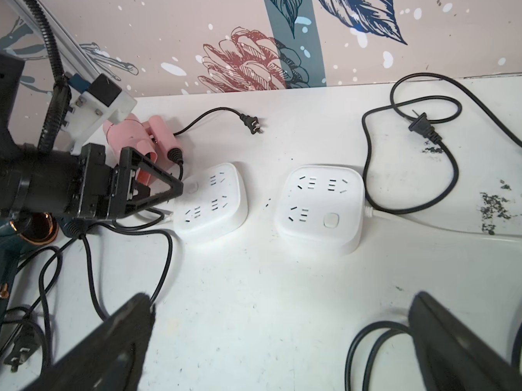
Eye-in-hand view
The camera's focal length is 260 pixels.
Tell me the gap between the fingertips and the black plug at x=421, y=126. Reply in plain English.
The straight-line distance between the gripper tips and the black plug at x=421, y=126 is 0.328 meters.
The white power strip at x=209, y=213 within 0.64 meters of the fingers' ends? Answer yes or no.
Yes
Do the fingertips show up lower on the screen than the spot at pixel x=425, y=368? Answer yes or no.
No.
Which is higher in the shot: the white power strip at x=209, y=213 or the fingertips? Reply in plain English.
The white power strip at x=209, y=213 is higher in the shot.
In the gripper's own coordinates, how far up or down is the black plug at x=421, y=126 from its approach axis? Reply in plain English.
The up/down move of the end effector in its own frame that lines it up with the black plug at x=421, y=126 is 0.034 meters down.
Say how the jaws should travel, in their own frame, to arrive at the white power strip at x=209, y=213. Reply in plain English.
The fingertips will meet the white power strip at x=209, y=213 after a gripper-frame move of 0.095 meters left, 0.125 meters down and 0.209 meters forward.
